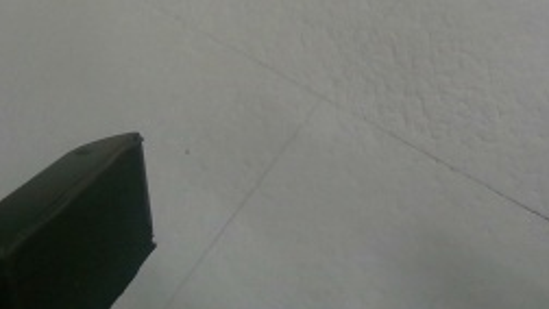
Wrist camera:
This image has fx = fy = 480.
Q1. Given pixel (264,273) and pixel (162,59), return the one farther from the camera.
A1. pixel (162,59)

Q2. Pixel (99,7) and pixel (303,297): which of them is farther from the lens?
A2. pixel (99,7)

Q3. Let me know whether pixel (236,144) is farther from the camera than 30 centimeters.
A3. no

